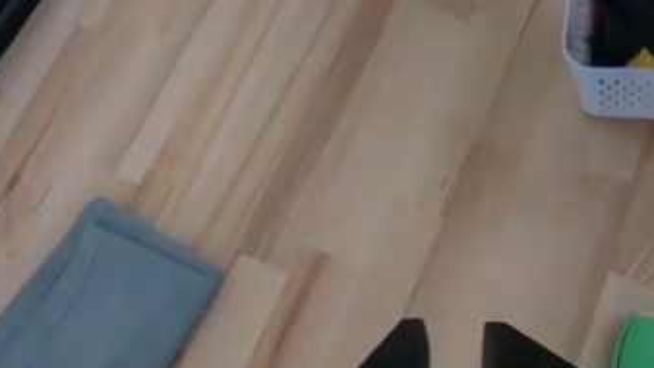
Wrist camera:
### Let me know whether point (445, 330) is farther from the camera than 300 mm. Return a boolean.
true

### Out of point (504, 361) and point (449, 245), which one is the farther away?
Point (449, 245).

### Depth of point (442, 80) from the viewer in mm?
It's 547 mm away.

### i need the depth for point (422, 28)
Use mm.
Around 566 mm.

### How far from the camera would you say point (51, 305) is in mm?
Depth: 466 mm.

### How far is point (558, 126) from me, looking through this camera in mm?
Its depth is about 528 mm.

